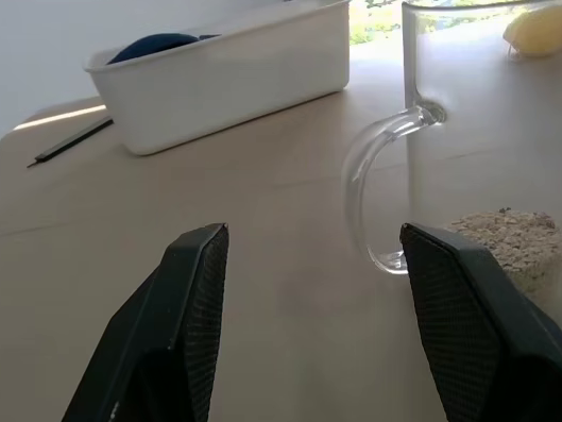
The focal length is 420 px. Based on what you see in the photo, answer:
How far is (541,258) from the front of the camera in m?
0.14

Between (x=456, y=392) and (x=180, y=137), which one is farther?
(x=180, y=137)

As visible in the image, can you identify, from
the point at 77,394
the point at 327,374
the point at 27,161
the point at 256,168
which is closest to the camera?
the point at 77,394

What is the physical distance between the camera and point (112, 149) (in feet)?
1.35

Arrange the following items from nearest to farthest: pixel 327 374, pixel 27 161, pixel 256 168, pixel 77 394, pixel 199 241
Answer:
pixel 77 394 < pixel 199 241 < pixel 327 374 < pixel 256 168 < pixel 27 161

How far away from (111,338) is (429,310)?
0.06 metres

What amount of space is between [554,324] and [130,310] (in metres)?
0.07

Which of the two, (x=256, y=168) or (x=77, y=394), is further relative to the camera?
(x=256, y=168)

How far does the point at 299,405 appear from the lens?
12.9cm

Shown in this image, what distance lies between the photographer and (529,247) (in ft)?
0.48

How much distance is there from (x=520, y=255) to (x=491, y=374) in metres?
0.10

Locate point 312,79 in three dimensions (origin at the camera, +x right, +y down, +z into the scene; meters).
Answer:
(0.030, -0.125, 0.396)

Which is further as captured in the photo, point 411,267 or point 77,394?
point 411,267

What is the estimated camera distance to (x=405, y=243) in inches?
4.10

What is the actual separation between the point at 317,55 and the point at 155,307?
14.23 inches

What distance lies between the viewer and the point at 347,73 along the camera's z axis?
414 mm

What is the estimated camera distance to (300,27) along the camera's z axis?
365 mm

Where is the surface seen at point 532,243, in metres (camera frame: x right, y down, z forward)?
(0.089, 0.012, 0.148)

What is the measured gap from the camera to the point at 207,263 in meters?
0.08

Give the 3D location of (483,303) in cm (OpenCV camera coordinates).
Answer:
(3.2, 1.4, 6.5)

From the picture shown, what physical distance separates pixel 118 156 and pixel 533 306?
38.3 centimetres

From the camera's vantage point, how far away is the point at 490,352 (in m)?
0.06
